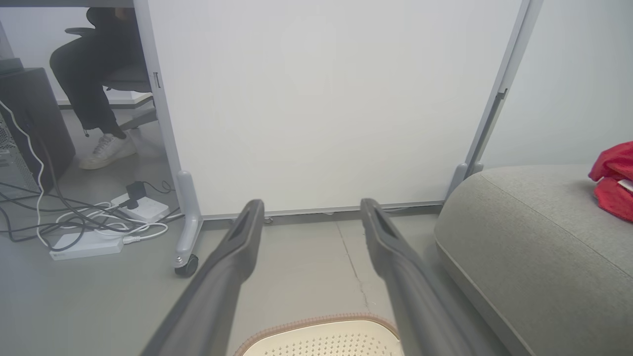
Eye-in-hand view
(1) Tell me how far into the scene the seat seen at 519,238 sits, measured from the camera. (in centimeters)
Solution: Roughly 44 centimeters from the viewpoint.
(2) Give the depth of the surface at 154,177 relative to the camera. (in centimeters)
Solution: It's 110 centimeters away.
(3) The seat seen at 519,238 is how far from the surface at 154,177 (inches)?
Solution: About 52 inches.
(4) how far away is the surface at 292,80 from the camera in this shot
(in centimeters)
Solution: Estimated at 61 centimeters.
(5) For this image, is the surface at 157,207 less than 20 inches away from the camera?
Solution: No
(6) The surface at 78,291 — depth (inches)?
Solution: Around 23 inches.
